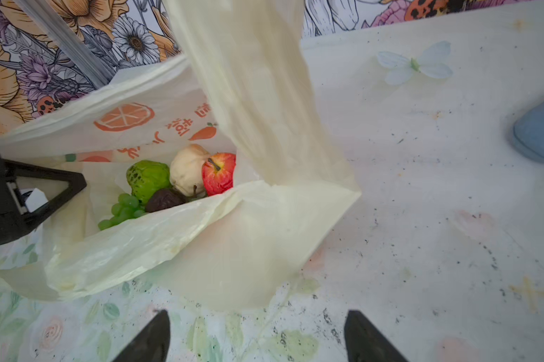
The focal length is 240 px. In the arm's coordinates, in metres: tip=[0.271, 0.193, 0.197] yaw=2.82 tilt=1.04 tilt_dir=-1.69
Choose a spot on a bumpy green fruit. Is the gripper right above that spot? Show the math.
Bumpy green fruit: pixel (147, 179)
Where the gripper would land: (313, 334)
Offset right in the image ≈ -0.189 m
Offset up in the image ≈ 0.170 m
Image right, in the arm's axes = (cos(yaw), sin(yaw)) = (cos(2.82), sin(2.82)) = (-0.949, 0.316)
Image up, in the arm's axes = (-sin(yaw), cos(yaw)) = (-0.316, -0.949)
Move = offset right · image right + offset up · image up = -0.189 · (-0.949, 0.316) + 0.170 · (-0.316, -0.949) = (0.126, -0.221) m
Target = tip + move = (0.271, 0.193) + (0.126, -0.221) = (0.397, -0.028) m
Length of the move = √(0.126² + (-0.221)²) = 0.254 m
Lined up (within 0.02 m)? 0.254 ≥ 0.02, so no
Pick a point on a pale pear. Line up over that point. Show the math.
Pale pear: pixel (188, 168)
Where the gripper would land: (313, 334)
Offset right in the image ≈ -0.131 m
Offset up in the image ≈ 0.177 m
Image right, in the arm's axes = (cos(yaw), sin(yaw)) = (cos(2.82), sin(2.82)) = (-0.949, 0.316)
Image up, in the arm's axes = (-sin(yaw), cos(yaw)) = (-0.316, -0.949)
Move = offset right · image right + offset up · image up = -0.131 · (-0.949, 0.316) + 0.177 · (-0.316, -0.949) = (0.068, -0.209) m
Target = tip + move = (0.271, 0.193) + (0.068, -0.209) = (0.339, -0.016) m
Length of the move = √(0.068² + (-0.209)²) = 0.220 m
Lined up before moving (within 0.02 m)? 0.220 ≥ 0.02, so no
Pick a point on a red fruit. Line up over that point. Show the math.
Red fruit: pixel (219, 172)
Where the gripper would land: (313, 334)
Offset right in the image ≈ -0.080 m
Offset up in the image ≈ 0.155 m
Image right, in the arm's axes = (cos(yaw), sin(yaw)) = (cos(2.82), sin(2.82)) = (-0.949, 0.316)
Image up, in the arm's axes = (-sin(yaw), cos(yaw)) = (-0.316, -0.949)
Move = offset right · image right + offset up · image up = -0.080 · (-0.949, 0.316) + 0.155 · (-0.316, -0.949) = (0.027, -0.172) m
Target = tip + move = (0.271, 0.193) + (0.027, -0.172) = (0.298, 0.021) m
Length of the move = √(0.027² + (-0.172)²) = 0.174 m
Lined up before moving (within 0.02 m)? 0.174 ≥ 0.02, so no
